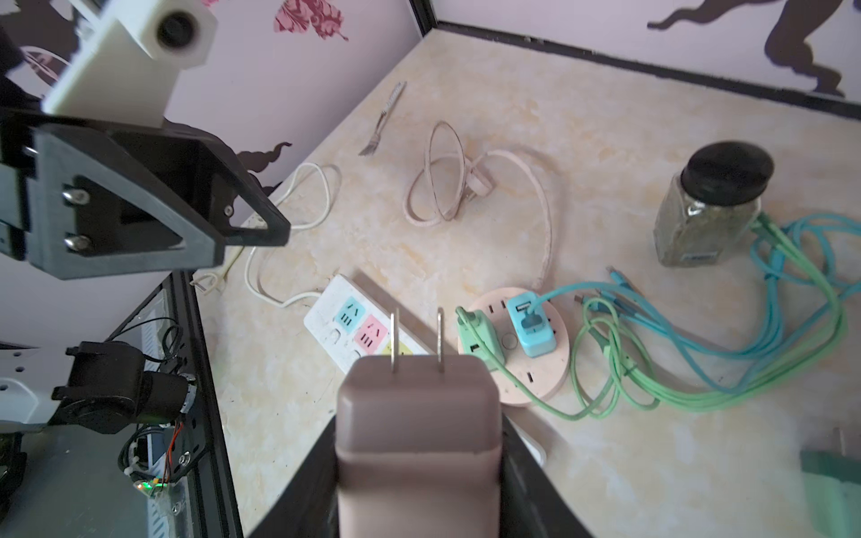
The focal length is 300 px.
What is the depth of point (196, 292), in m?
0.585
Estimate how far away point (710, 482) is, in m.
0.213
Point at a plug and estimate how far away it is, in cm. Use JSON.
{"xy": [480, 322], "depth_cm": 25.4}
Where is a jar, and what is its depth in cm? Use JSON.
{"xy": [710, 206], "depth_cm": 20.6}
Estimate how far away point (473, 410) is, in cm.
7.2
